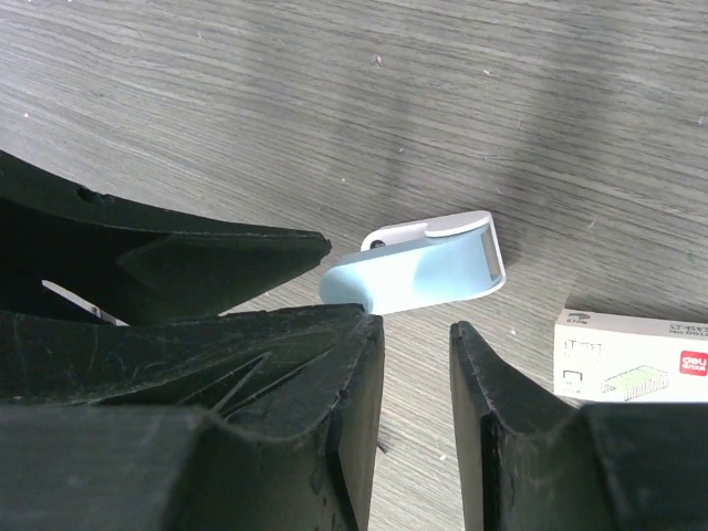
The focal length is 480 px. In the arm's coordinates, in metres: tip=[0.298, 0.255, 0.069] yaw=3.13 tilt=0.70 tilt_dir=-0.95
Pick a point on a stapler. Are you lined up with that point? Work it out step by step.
Stapler: at (428, 260)
Spot straight below the gripper: (446, 302)
Error right in the picture ≈ -0.006 m
Error up in the picture ≈ 0.015 m
Picture right, in the arm's axes = (cos(yaw), sin(yaw)) = (cos(3.13), sin(3.13)) = (-1.000, 0.012)
Picture up, in the arm's axes = (-sin(yaw), cos(yaw)) = (-0.012, -1.000)
Move = error right × picture right + error up × picture up = -0.006 × (-1.000, 0.012) + 0.015 × (-0.012, -1.000) = (0.006, -0.015) m
Target = tip + move = (0.298, 0.255) + (0.006, -0.015) = (0.304, 0.240) m
Distance to move = √(0.006² + (-0.015)²) = 0.016 m
Lined up (within 0.02 m)? 0.016 < 0.02, so yes
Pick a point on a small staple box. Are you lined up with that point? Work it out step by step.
Small staple box: at (627, 358)
Spot straight below the gripper: (446, 302)
Error right in the picture ≈ 0.061 m
Error up in the picture ≈ -0.016 m
Picture right, in the arm's axes = (cos(yaw), sin(yaw)) = (cos(3.13), sin(3.13)) = (-1.000, 0.012)
Picture up, in the arm's axes = (-sin(yaw), cos(yaw)) = (-0.012, -1.000)
Move = error right × picture right + error up × picture up = 0.061 × (-1.000, 0.012) + (-0.016) × (-0.012, -1.000) = (-0.061, 0.017) m
Target = tip + move = (0.298, 0.255) + (-0.061, 0.017) = (0.237, 0.272) m
Distance to move = √((-0.061)² + 0.017²) = 0.063 m
Lined up (within 0.02 m)? 0.063 ≥ 0.02, so no
